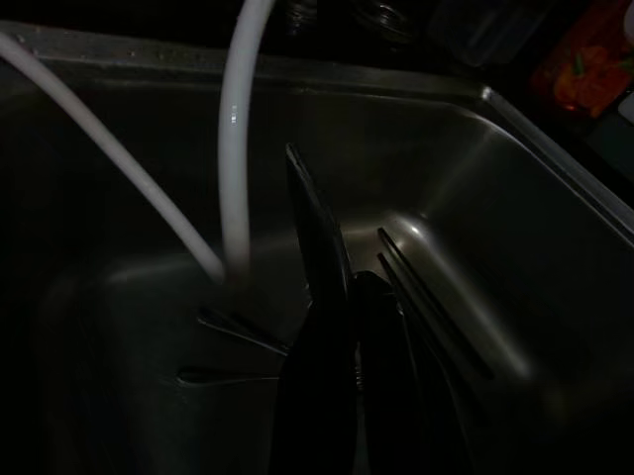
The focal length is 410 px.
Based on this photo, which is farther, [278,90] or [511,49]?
[511,49]

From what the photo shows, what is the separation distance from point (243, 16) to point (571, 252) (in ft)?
1.382

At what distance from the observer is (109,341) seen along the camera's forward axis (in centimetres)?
32.9

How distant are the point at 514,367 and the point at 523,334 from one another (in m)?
0.041

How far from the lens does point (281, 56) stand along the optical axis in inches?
12.52

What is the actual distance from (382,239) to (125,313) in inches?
12.60

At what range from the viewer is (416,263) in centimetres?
52.5

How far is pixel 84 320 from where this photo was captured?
32.3 cm

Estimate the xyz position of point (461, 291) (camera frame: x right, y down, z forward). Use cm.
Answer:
(18.2, 7.1, 51.0)

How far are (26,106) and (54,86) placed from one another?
0.067 feet

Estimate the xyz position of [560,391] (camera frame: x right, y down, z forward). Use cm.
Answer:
(27.8, 17.9, 45.7)

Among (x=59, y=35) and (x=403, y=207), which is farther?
(x=403, y=207)

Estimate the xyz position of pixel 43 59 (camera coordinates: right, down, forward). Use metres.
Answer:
(-0.154, -0.098, 0.225)

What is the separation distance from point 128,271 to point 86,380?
0.097 m

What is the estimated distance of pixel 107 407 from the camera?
301 millimetres

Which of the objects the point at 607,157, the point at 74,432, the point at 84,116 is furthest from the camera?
the point at 607,157

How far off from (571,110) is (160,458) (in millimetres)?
561

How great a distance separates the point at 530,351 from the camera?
0.474m

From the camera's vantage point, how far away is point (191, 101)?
280mm

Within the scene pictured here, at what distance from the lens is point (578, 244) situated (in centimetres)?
42.3

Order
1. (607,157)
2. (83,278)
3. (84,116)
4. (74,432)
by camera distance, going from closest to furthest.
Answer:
(84,116) → (74,432) → (83,278) → (607,157)

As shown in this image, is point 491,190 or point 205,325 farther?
point 491,190

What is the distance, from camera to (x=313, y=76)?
334 millimetres
